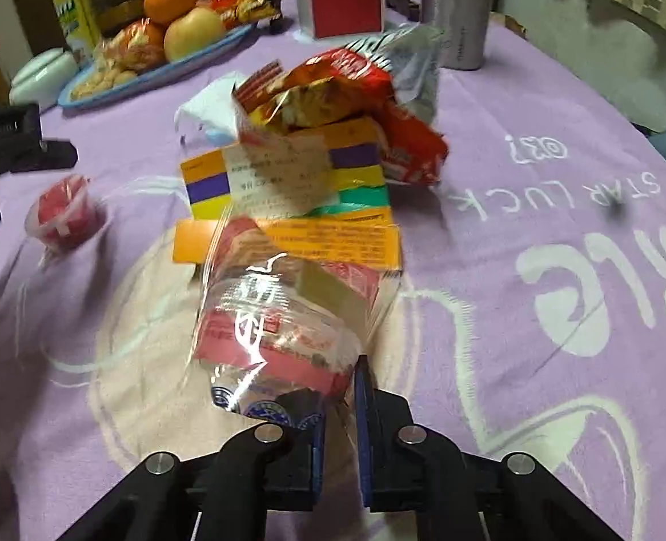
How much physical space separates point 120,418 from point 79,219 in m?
0.135

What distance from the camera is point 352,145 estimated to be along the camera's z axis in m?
0.153

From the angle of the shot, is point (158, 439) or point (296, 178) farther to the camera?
point (296, 178)

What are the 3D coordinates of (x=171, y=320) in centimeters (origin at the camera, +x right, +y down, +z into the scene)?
(-7.7, 2.4, 15.4)

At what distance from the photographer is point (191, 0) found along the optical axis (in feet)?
1.049

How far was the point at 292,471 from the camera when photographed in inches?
2.74

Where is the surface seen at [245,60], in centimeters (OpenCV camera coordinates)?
(-10.1, -24.1, 34.4)

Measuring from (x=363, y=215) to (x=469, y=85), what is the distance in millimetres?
211

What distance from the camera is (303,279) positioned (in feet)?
0.373

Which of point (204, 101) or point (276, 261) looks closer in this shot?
point (276, 261)

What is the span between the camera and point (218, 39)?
34.3 cm

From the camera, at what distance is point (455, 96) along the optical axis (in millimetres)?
263

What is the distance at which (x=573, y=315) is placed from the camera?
0.458 feet

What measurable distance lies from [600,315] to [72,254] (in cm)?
31.2

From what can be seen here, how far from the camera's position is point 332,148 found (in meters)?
0.155

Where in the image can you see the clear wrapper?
(277,328)

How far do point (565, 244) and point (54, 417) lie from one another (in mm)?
286

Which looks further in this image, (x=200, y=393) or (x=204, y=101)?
(x=204, y=101)
